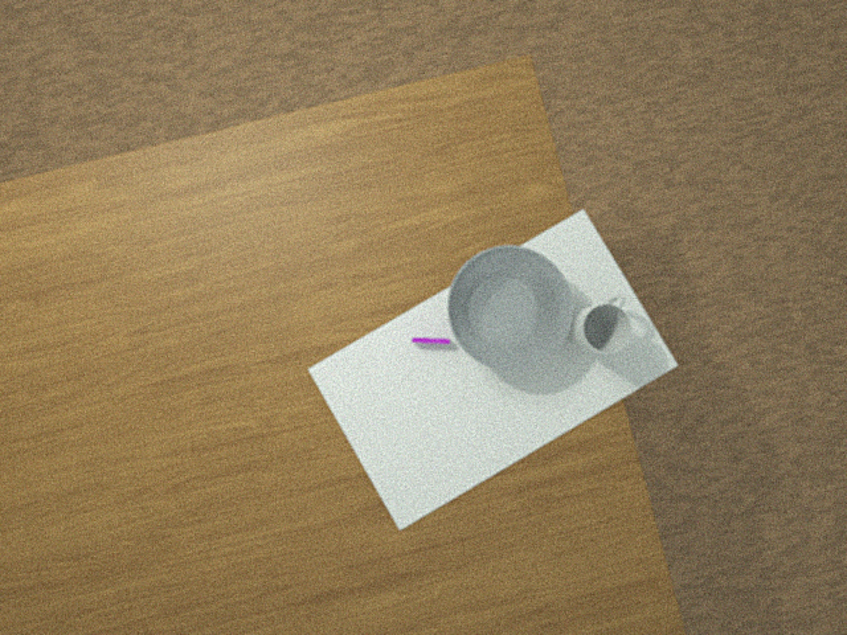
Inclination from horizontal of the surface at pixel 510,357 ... 59°
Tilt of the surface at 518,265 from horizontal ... 57°
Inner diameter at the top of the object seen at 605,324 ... 7.3 cm
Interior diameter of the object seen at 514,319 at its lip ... 19.4 cm
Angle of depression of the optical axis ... 87°
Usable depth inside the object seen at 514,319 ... 6.7 cm
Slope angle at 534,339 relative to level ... 53°
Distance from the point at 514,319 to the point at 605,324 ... 15.5 cm
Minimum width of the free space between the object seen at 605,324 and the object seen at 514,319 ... 0.8 cm
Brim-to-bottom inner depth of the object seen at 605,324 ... 9.4 cm
